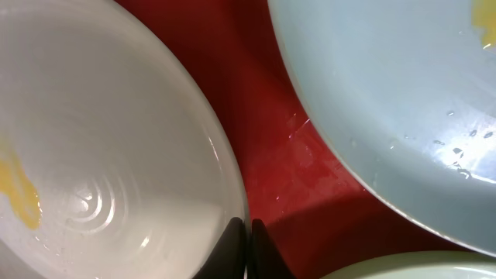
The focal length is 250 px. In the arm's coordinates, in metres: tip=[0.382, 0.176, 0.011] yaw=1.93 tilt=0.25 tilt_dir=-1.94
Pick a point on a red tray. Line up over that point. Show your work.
Red tray: at (287, 147)
Where the gripper would land: (252, 208)
Offset right in the image ≈ 0.013 m
Offset up in the image ≈ 0.029 m
Image right, in the arm's axes = (cos(yaw), sin(yaw)) = (cos(1.93), sin(1.93)) = (-0.352, 0.936)
Image up, in the arm's axes = (-sin(yaw), cos(yaw)) = (-0.936, -0.352)
Move = offset right * image right + offset up * image up = 0.013 * (-0.352, 0.936) + 0.029 * (-0.936, -0.352) = (-0.032, 0.002) m
Goal = tip + move = (0.382, 0.176) + (-0.032, 0.002) = (0.350, 0.178) m
Length of the move = sqrt((-0.032)^2 + 0.002^2) = 0.032 m
Lined up before the move (within 0.02 m)? 0.032 >= 0.02, so no
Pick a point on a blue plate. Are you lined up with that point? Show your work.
Blue plate: at (387, 101)
Where the gripper would land: (252, 208)
Offset right in the image ≈ 0.045 m
Offset up in the image ≈ 0.049 m
Image right, in the arm's axes = (cos(yaw), sin(yaw)) = (cos(1.93), sin(1.93)) = (-0.352, 0.936)
Image up, in the arm's axes = (-sin(yaw), cos(yaw)) = (-0.936, -0.352)
Move = offset right * image right + offset up * image up = 0.045 * (-0.352, 0.936) + 0.049 * (-0.936, -0.352) = (-0.062, 0.025) m
Goal = tip + move = (0.382, 0.176) + (-0.062, 0.025) = (0.320, 0.201) m
Length of the move = sqrt((-0.062)^2 + 0.025^2) = 0.067 m
Lined up (within 0.02 m)? 0.067 >= 0.02, so no
